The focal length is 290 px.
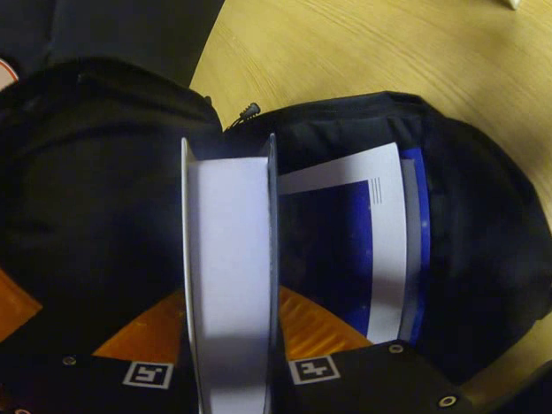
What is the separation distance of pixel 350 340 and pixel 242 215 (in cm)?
6.9

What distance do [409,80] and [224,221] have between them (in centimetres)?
18.4

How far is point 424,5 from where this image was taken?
145 millimetres

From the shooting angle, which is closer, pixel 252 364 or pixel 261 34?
pixel 252 364

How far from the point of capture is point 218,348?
0.102 m

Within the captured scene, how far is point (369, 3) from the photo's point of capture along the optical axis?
0.187 metres

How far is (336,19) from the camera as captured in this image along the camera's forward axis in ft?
0.732

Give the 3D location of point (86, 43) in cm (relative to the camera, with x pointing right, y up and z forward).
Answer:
(-31.9, 31.8, 33.3)

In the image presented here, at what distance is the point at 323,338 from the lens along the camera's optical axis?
9.7cm

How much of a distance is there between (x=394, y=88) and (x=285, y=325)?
201 millimetres

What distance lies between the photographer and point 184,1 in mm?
359

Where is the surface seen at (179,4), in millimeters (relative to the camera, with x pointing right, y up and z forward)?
(-154, 404, 361)

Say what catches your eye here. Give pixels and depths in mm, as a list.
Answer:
- book (229,269): 105 mm

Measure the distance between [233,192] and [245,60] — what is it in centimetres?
36.0

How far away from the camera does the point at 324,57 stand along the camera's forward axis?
0.819 ft

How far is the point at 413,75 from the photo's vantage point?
0.583ft

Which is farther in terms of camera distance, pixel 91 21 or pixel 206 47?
pixel 206 47

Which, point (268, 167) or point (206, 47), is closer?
point (268, 167)
